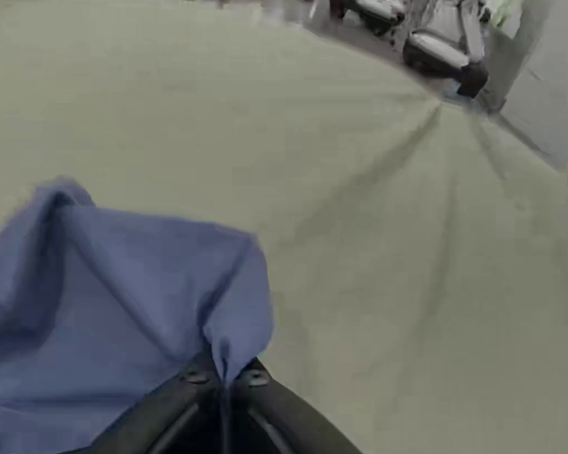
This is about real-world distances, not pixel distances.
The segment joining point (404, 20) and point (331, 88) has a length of three hundred twenty-seven centimetres.
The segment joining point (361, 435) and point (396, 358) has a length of five centimetres.
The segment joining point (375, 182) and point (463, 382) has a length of eighteen centimetres.
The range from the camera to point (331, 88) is thirty-eight centimetres.
